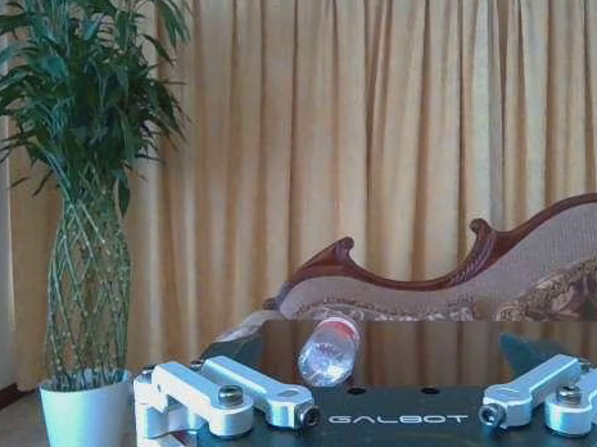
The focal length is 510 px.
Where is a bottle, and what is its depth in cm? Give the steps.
Pixel: (326, 352)
Edges: (307, 340), (353, 363)
Span in pixels = √((353 − 307)² + (363 − 340)²) = 51 px
Actual span ≈ 6.1 cm
Depth = focal length × actual span / span in pixels = 510 × 6.1 / 51 = 61.0 cm
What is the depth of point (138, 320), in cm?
261.9
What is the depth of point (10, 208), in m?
2.638
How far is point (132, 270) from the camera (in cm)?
263.8
